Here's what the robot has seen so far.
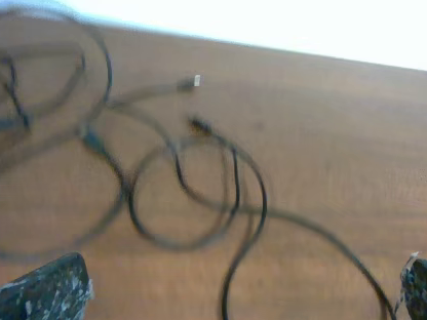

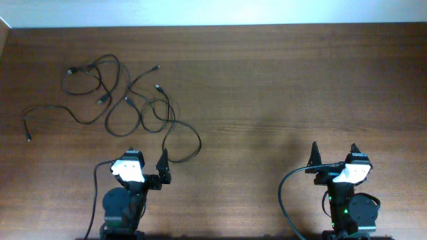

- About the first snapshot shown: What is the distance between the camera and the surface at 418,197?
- 316 mm.
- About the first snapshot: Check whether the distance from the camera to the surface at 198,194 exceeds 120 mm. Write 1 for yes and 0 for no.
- 1
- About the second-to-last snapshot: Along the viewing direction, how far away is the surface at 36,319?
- 79 mm.
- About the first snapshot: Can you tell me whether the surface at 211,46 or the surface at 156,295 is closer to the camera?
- The surface at 156,295.
